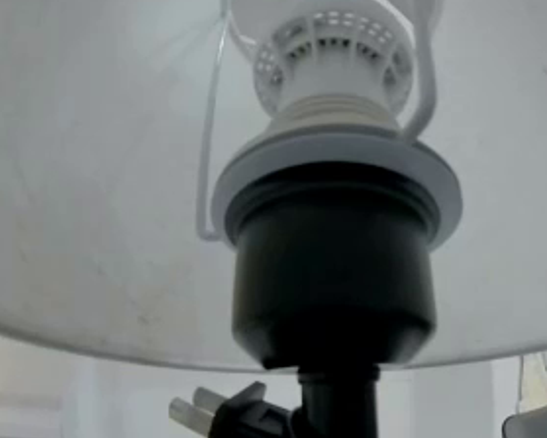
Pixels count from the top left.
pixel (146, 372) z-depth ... 46.7 centimetres
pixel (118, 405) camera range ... 42.7 centimetres
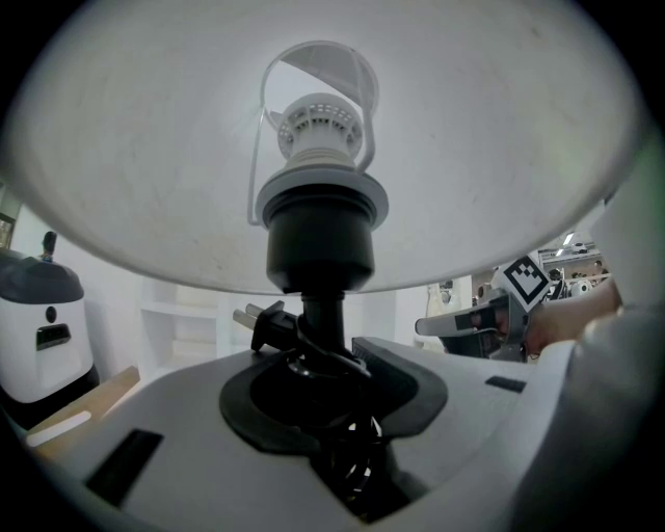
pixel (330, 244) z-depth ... 8.3 centimetres
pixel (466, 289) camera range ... 161.4 centimetres
